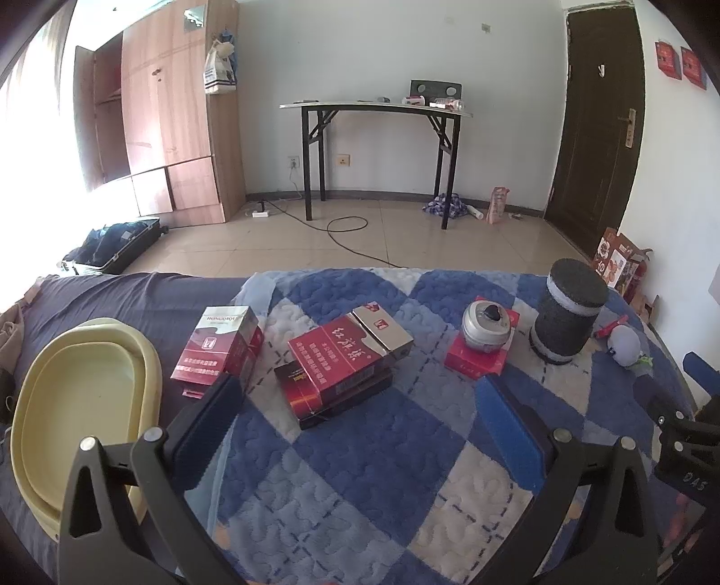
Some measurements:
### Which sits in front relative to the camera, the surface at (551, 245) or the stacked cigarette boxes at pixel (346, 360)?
stacked cigarette boxes at pixel (346, 360)

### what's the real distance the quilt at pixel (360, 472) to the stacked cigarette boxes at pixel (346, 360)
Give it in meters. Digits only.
0.095

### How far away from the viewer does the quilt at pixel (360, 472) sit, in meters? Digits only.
0.187

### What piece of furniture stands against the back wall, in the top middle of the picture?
It is a table with a light top and dark legs.

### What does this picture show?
It shows a room seen from behind dark gripper jaws, with red boxes, a yellowish tray and other small items on a blue checkered quilt, and a table, wardrobe and door beyond.

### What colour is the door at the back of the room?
Dark brown

